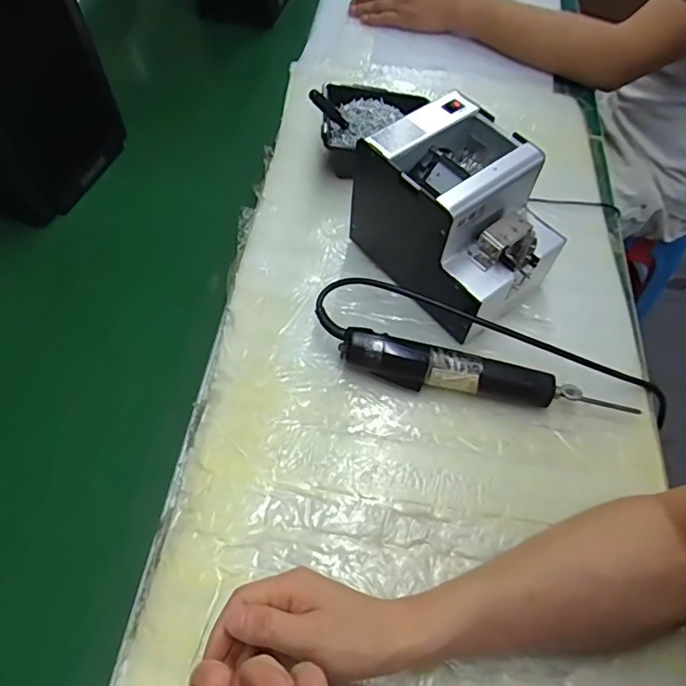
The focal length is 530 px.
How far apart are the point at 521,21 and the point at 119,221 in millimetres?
669

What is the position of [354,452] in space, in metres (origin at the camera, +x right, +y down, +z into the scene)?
(0.011, 0.099, 0.481)

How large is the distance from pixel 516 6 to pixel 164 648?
2.971ft

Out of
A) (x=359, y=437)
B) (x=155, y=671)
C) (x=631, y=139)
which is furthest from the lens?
(x=631, y=139)

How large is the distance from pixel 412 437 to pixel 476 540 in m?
0.10

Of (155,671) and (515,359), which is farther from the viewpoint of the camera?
(515,359)

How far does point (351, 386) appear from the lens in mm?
518

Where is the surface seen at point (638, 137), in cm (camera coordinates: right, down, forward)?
(51.0, -35.4, 91.3)

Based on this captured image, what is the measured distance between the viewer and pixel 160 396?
0.74 m

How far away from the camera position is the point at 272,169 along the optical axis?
2.241 feet

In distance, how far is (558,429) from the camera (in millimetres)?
500

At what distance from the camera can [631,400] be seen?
0.51 metres

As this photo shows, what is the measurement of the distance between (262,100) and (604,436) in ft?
2.16

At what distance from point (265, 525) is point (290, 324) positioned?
20.4 cm

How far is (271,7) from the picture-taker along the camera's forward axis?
861 millimetres

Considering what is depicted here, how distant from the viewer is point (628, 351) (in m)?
0.56

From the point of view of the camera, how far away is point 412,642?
13.46 inches

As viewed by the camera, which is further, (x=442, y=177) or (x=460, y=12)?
(x=460, y=12)

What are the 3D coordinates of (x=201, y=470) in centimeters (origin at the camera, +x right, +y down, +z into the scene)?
(-12.6, 11.3, 46.9)

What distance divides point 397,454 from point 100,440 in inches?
18.16

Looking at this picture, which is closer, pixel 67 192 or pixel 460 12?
pixel 67 192

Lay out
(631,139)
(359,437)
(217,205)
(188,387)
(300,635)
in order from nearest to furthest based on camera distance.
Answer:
(300,635) < (359,437) < (217,205) < (188,387) < (631,139)

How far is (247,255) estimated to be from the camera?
1.946ft
